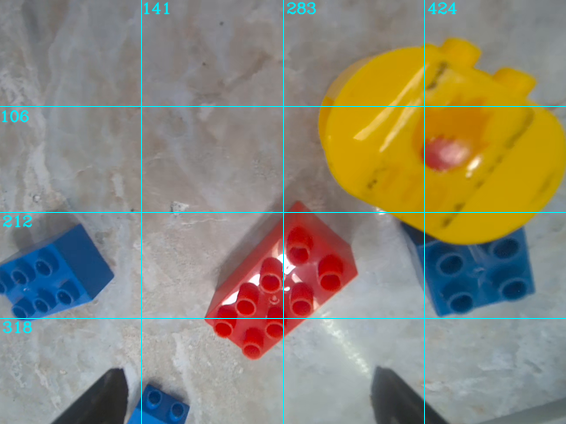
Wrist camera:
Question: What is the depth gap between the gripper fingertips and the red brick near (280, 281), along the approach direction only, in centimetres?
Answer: 3.1

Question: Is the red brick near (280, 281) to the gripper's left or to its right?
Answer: right

